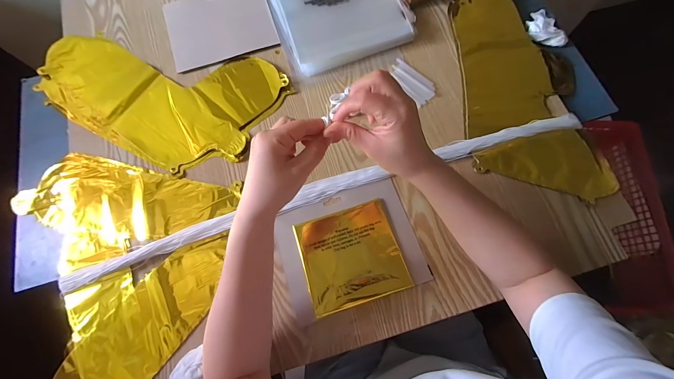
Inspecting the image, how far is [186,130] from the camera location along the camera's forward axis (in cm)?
50.0

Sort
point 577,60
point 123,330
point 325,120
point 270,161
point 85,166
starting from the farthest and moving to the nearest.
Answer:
point 577,60 > point 85,166 > point 123,330 > point 325,120 > point 270,161

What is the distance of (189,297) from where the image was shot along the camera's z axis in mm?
418

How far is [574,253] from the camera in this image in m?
0.420

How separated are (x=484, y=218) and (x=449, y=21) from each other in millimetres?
408

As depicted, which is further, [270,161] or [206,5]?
[206,5]

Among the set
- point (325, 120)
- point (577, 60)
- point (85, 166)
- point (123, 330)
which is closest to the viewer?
point (325, 120)

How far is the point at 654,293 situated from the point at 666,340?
0.133 metres

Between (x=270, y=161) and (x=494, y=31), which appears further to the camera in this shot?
(x=494, y=31)

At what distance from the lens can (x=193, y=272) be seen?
433 millimetres

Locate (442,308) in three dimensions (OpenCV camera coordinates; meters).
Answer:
(0.144, 0.163, 0.404)

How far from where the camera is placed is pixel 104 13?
589mm

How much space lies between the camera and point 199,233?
436 mm

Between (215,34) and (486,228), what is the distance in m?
0.570

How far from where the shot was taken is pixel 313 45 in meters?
0.517

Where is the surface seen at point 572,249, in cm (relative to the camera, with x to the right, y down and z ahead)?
(33.5, 8.6, 42.2)

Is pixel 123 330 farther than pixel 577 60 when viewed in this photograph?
No

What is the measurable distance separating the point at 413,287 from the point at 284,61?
43.7cm

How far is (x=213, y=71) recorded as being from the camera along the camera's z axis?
54.0 centimetres

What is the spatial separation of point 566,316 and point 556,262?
0.161m

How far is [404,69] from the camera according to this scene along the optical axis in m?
0.515

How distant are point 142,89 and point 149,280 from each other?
33.5 cm

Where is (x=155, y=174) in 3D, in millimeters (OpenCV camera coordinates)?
(-294, -24, 479)
